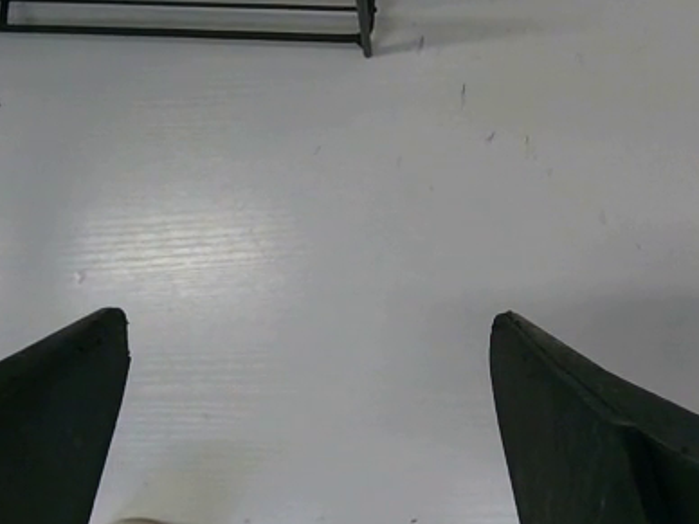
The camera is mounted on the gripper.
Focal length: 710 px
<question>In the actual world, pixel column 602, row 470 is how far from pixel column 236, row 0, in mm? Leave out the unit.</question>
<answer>369</answer>
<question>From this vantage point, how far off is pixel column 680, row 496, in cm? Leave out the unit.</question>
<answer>6.9</answer>
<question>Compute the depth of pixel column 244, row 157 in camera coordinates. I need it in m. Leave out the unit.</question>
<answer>0.398</answer>
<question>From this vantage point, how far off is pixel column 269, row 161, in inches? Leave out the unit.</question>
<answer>15.6</answer>
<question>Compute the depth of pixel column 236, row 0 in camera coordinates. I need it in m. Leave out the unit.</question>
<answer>0.398</answer>
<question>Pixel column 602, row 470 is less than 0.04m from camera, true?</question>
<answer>No.</answer>
